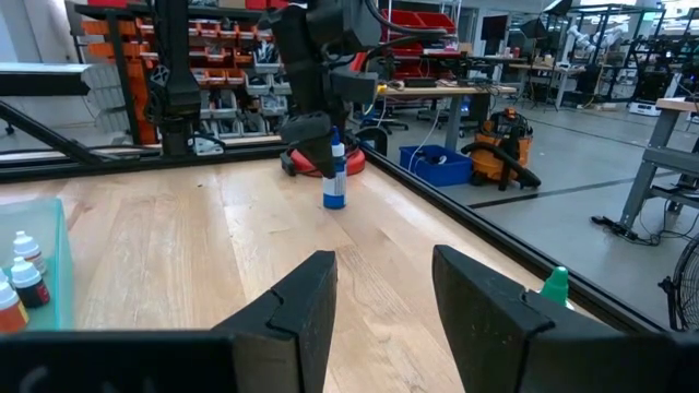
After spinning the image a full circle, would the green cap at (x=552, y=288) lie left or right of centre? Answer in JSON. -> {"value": "right"}
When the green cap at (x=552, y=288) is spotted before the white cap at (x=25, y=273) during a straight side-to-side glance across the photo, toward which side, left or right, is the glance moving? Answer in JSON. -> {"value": "left"}
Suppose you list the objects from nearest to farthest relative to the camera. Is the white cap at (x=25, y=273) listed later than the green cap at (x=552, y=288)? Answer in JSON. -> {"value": "yes"}
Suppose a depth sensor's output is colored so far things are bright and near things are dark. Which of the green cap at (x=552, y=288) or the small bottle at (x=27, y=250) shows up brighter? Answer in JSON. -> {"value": "the small bottle"}
